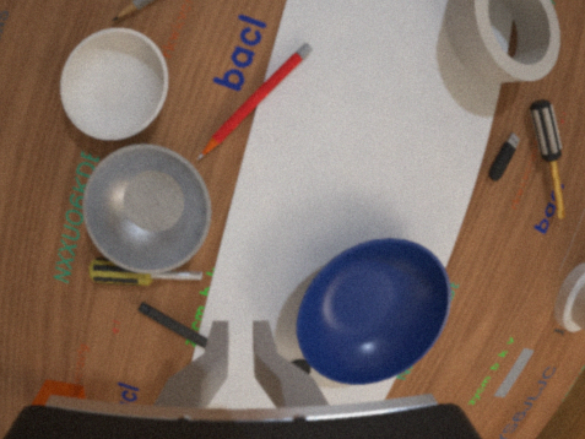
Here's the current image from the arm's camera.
Query: Depth-wise, the bowl at (373, 310) or the screwdriver at (126, 277): which comes first?
[A] the screwdriver
[B] the bowl
Result: A
Query: For the point at (287, 34) and the point at (413, 301), which is farther from the camera?
[A] the point at (413, 301)
[B] the point at (287, 34)
Result: A
Query: Looking at this photo, what's the depth of the pen at (172, 324)?
[A] 0.476 metres
[B] 0.321 metres
Result: B
Query: Which is more close to camera, the point at (22, 45) or the plug at (503, 157)?
[A] the plug at (503, 157)
[B] the point at (22, 45)
Result: B
Query: What's the depth to the point at (347, 321)?
[A] 1.350 metres
[B] 0.181 metres
[C] 0.354 metres
[D] 0.692 metres
Result: C
Query: Given the point at (370, 28) and the point at (504, 255), return the one farther from the camera.
[A] the point at (370, 28)
[B] the point at (504, 255)
Result: B
Query: depth from camera for the point at (516, 144)
[A] 0.613 metres
[B] 0.337 metres
Result: B
